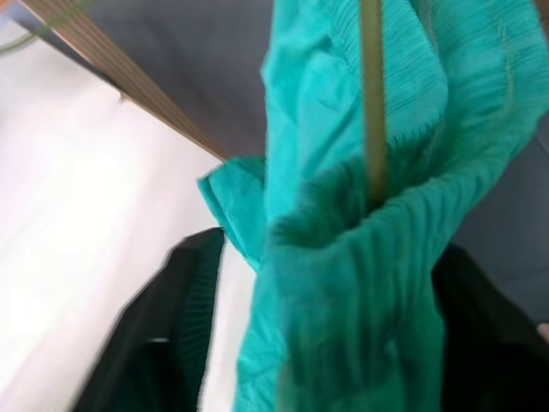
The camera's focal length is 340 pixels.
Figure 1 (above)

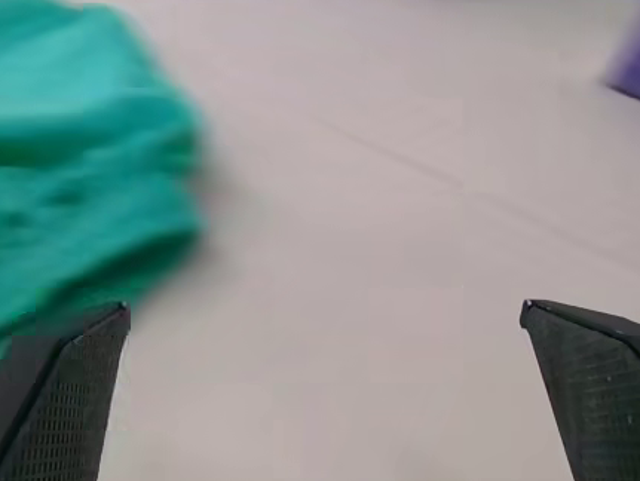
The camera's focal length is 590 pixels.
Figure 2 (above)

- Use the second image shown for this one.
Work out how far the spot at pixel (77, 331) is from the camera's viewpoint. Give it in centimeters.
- Around 7.8 cm.
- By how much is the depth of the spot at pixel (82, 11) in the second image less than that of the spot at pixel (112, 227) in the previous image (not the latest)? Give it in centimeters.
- 5.4 cm.
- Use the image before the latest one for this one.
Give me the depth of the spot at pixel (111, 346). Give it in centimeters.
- Around 6.4 cm.
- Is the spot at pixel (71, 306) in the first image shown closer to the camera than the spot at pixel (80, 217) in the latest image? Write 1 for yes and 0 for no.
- 0
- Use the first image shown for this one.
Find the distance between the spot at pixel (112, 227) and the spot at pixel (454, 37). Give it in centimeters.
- Around 34.7 cm.
